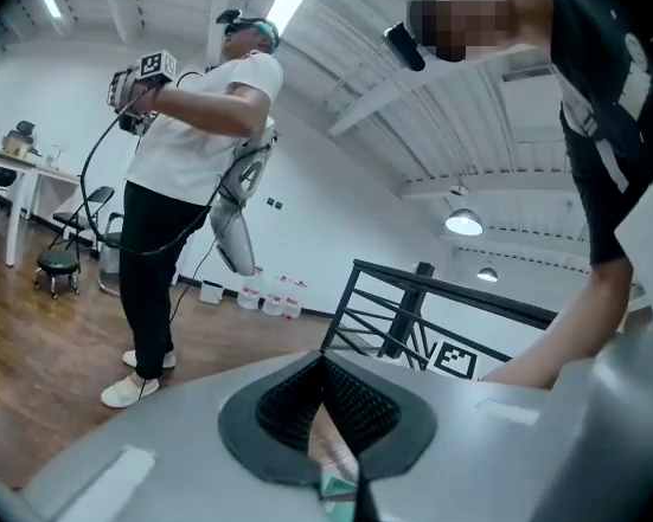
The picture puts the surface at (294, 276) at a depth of 2.57 meters.
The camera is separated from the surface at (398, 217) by 3.44 meters.
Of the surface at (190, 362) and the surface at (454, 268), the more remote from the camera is the surface at (454, 268).
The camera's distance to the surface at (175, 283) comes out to 1.64 meters.
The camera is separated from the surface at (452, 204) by 3.28 meters.
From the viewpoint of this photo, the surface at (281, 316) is 2.19 meters away.
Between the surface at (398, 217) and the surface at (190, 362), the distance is 3.77 meters.
